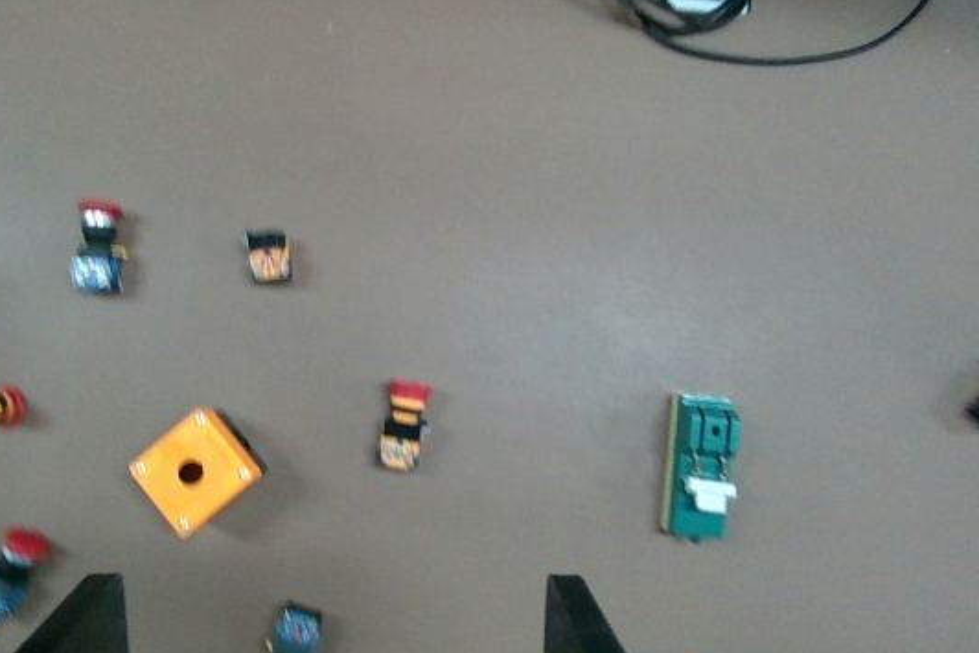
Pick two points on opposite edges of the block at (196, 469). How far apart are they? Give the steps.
Physical span: about 7.6 cm
Edges: (166, 432), (225, 503)
Span in the image = sqrt((225 - 166)^2 + (503 - 432)^2) = 92 px
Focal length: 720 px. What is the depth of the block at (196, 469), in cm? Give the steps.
Depth = focal length * physical span / span in the image = 720 * 7.6 / 92 = 59.5 cm
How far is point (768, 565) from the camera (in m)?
0.621
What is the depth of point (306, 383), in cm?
64.7
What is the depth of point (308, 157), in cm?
66.3
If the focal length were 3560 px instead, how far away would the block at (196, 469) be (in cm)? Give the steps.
Depth = focal length * physical span / span in the image = 3560 * 7.6 / 92 = 294.1 cm
